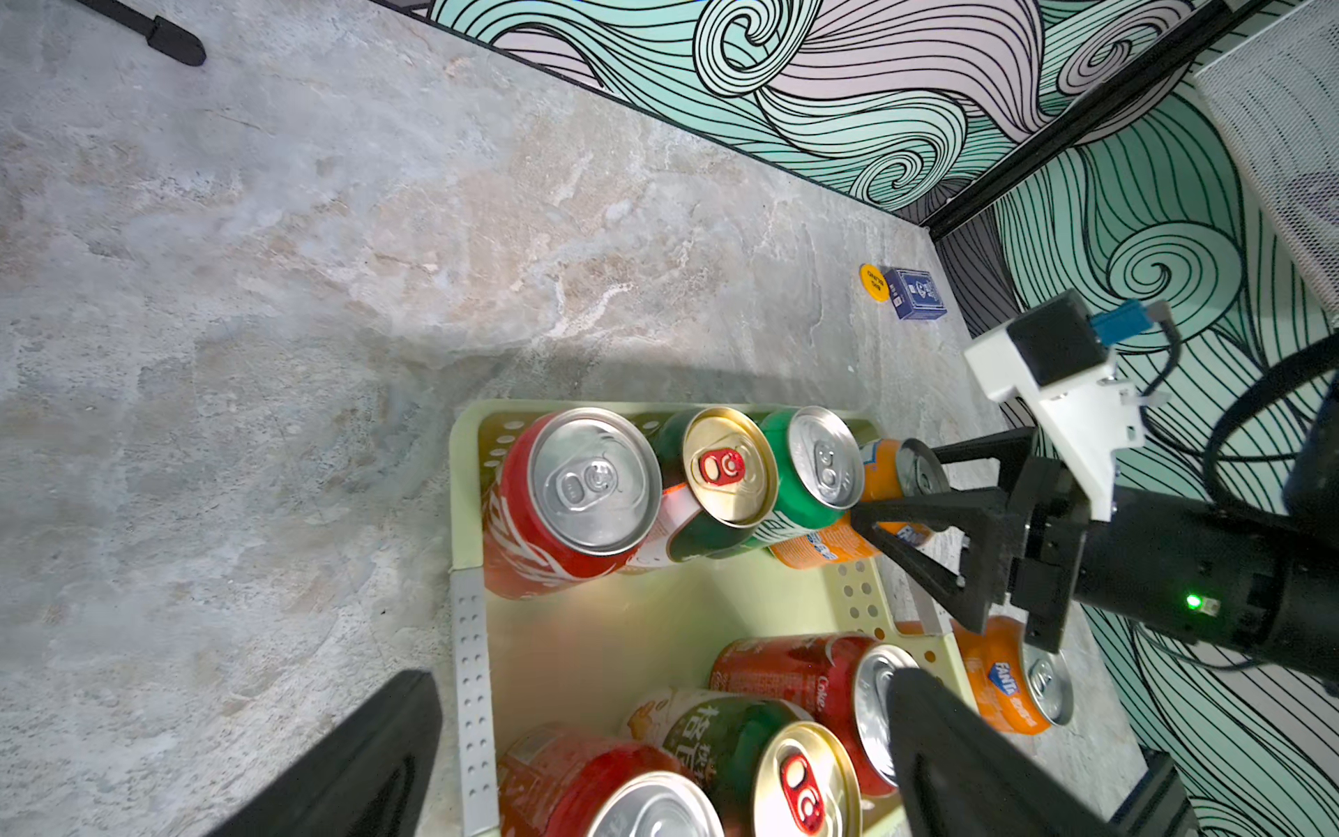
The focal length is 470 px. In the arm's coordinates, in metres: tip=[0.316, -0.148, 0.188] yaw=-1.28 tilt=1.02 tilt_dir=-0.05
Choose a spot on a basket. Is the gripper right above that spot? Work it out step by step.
Basket: pixel (625, 635)
Going straight down, the gripper lands at: (486, 684)
Error right in the picture: about 0.076 m
Error up in the picture: about 0.023 m
Picture right, in the arm's axes = (cos(yaw), sin(yaw)) = (cos(-1.28), sin(-1.28)) = (0.287, -0.958)
Picture up, in the arm's axes = (-sin(yaw), cos(yaw)) = (0.958, 0.287)
Move = error right * picture right + error up * picture up = 0.076 * (0.287, -0.958) + 0.023 * (0.958, 0.287) = (0.044, -0.066) m
Target = tip + move = (0.316, -0.148) + (0.044, -0.066) = (0.360, -0.214) m
Length of the move = sqrt(0.044^2 + (-0.066)^2) = 0.079 m
Lined up (within 0.02 m)? 0.079 >= 0.02, so no
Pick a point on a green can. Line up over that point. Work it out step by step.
Green can: pixel (769, 765)
Going straight down, the gripper lands at: (486, 684)
Error right in the picture: about 0.083 m
Error up in the picture: about -0.025 m
Picture right, in the arm's axes = (cos(yaw), sin(yaw)) = (cos(-1.28), sin(-1.28)) = (0.287, -0.958)
Picture up, in the arm's axes = (-sin(yaw), cos(yaw)) = (0.958, 0.287)
Move = error right * picture right + error up * picture up = 0.083 * (0.287, -0.958) + (-0.025) * (0.958, 0.287) = (0.000, -0.087) m
Target = tip + move = (0.316, -0.148) + (0.000, -0.087) = (0.316, -0.235) m
Length of the move = sqrt(0.000^2 + (-0.087)^2) = 0.087 m
Lined up before moving (within 0.02 m)? 0.087 >= 0.02, so no
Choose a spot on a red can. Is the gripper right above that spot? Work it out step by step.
Red can: pixel (830, 672)
Going straight down, the gripper lands at: (486, 684)
Error right in the picture: about 0.133 m
Error up in the picture: about 0.004 m
Picture right, in the arm's axes = (cos(yaw), sin(yaw)) = (cos(-1.28), sin(-1.28)) = (0.287, -0.958)
Picture up, in the arm's axes = (-sin(yaw), cos(yaw)) = (0.958, 0.287)
Move = error right * picture right + error up * picture up = 0.133 * (0.287, -0.958) + 0.004 * (0.958, 0.287) = (0.042, -0.126) m
Target = tip + move = (0.316, -0.148) + (0.042, -0.126) = (0.358, -0.274) m
Length of the move = sqrt(0.042^2 + (-0.126)^2) = 0.133 m
Lined up (within 0.02 m)? 0.133 >= 0.02, so no
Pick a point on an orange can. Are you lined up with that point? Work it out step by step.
Orange can: pixel (1020, 675)
Going straight down, the gripper lands at: (486, 684)
Error right in the picture: about 0.288 m
Error up in the picture: about 0.003 m
Picture right, in the arm's axes = (cos(yaw), sin(yaw)) = (cos(-1.28), sin(-1.28)) = (0.287, -0.958)
Picture up, in the arm's axes = (-sin(yaw), cos(yaw)) = (0.958, 0.287)
Move = error right * picture right + error up * picture up = 0.288 * (0.287, -0.958) + 0.003 * (0.958, 0.287) = (0.086, -0.275) m
Target = tip + move = (0.316, -0.148) + (0.086, -0.275) = (0.402, -0.423) m
Length of the move = sqrt(0.086^2 + (-0.275)^2) = 0.288 m
Lined up (within 0.02 m)? 0.288 >= 0.02, so no
